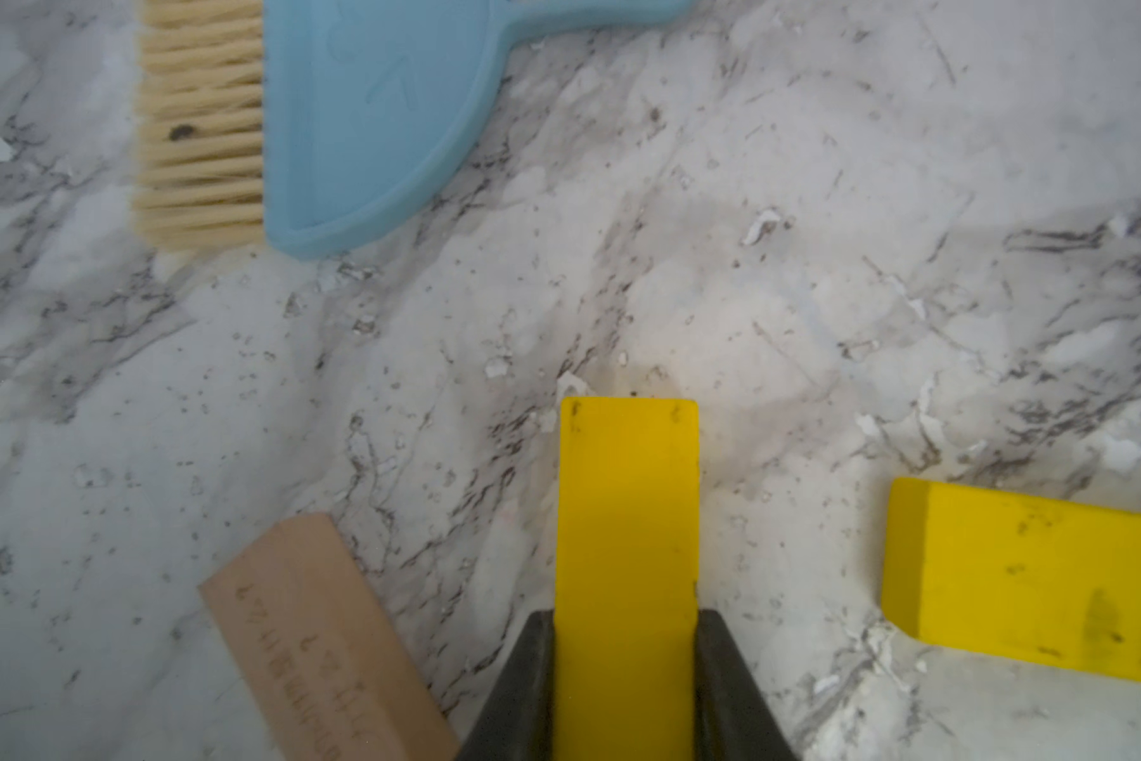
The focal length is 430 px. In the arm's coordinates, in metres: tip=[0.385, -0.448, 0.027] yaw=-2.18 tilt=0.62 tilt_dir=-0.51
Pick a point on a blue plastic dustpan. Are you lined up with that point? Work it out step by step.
Blue plastic dustpan: at (382, 120)
Spot straight below the gripper: (615, 629)
Offset right in the picture ≈ -0.062 m
Offset up in the picture ≈ 0.121 m
Picture right, in the arm's axes = (cos(yaw), sin(yaw)) = (cos(-2.18), sin(-2.18)) = (-0.572, -0.820)
Picture up, in the arm's axes = (-sin(yaw), cos(yaw)) = (0.820, -0.572)
Move = offset right * picture right + offset up * picture up = -0.062 * (-0.572, -0.820) + 0.121 * (0.820, -0.572) = (0.135, -0.018) m
Goal = tip + move = (0.385, -0.448) + (0.135, -0.018) = (0.520, -0.466) m
Distance to move = sqrt(0.135^2 + (-0.018)^2) = 0.136 m
Lined up (within 0.02 m)? 0.136 >= 0.02, so no
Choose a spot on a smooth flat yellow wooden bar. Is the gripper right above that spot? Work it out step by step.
Smooth flat yellow wooden bar: at (626, 508)
Spot straight below the gripper: (615, 629)
Offset right in the picture ≈ 0.003 m
Offset up in the picture ≈ 0.027 m
Picture right, in the arm's axes = (cos(yaw), sin(yaw)) = (cos(-2.18), sin(-2.18)) = (-0.572, -0.820)
Picture up, in the arm's axes = (-sin(yaw), cos(yaw)) = (0.820, -0.572)
Move = offset right * picture right + offset up * picture up = 0.003 * (-0.572, -0.820) + 0.027 * (0.820, -0.572) = (0.020, -0.018) m
Goal = tip + move = (0.385, -0.448) + (0.020, -0.018) = (0.405, -0.466) m
Distance to move = sqrt(0.020^2 + (-0.018)^2) = 0.027 m
Lined up (within 0.02 m)? 0.027 >= 0.02, so no
